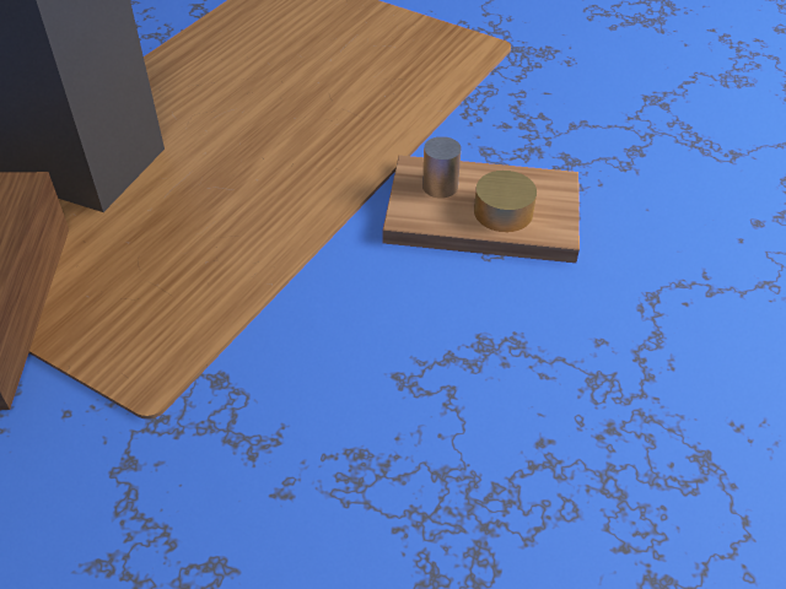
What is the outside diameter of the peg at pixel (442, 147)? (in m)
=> 0.020
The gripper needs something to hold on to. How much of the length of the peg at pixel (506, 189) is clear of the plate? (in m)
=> 0.016
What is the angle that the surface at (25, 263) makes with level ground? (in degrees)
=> 90
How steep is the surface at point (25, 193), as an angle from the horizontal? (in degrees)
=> 0
